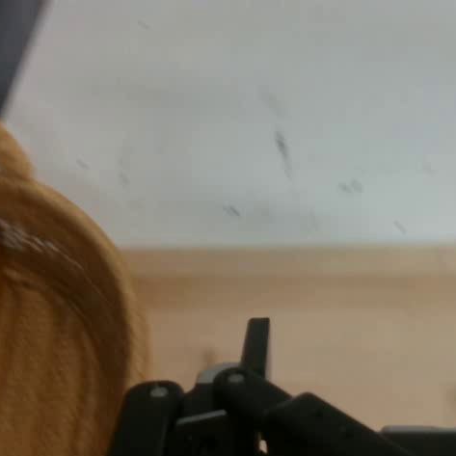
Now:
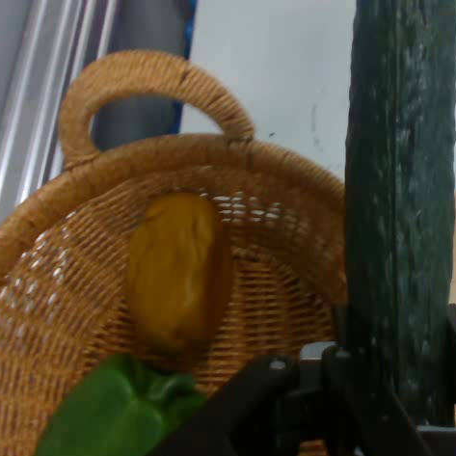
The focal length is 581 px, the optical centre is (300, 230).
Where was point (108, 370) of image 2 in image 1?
out of view
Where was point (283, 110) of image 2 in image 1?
[95, 140]
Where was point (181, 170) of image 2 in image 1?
out of view
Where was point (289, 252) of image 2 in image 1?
[64, 283]
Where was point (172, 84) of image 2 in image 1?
out of view
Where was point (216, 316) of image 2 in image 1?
out of view
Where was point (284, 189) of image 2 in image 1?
[58, 227]
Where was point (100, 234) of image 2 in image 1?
out of view
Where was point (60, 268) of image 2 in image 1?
out of view
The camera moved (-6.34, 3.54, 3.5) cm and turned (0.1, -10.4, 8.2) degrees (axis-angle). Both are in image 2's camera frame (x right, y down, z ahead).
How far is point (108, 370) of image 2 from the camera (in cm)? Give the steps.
In image 1: out of view, so can't triangulate
Depth ≈ 27.7 cm
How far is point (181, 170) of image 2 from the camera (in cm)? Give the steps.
In image 1: out of view, so can't triangulate
Depth ≈ 32.4 cm
